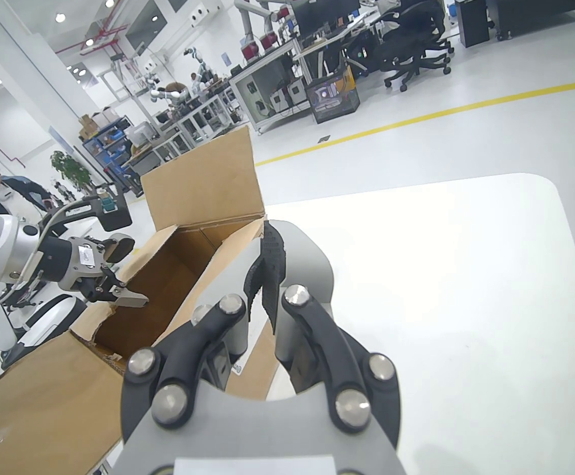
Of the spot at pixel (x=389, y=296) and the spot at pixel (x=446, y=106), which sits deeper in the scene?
spot at pixel (x=446, y=106)
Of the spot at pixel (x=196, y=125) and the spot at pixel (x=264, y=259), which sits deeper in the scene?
spot at pixel (x=196, y=125)
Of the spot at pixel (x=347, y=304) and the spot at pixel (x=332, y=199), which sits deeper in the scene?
spot at pixel (x=332, y=199)
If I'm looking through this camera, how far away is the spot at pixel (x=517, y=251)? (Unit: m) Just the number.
0.31
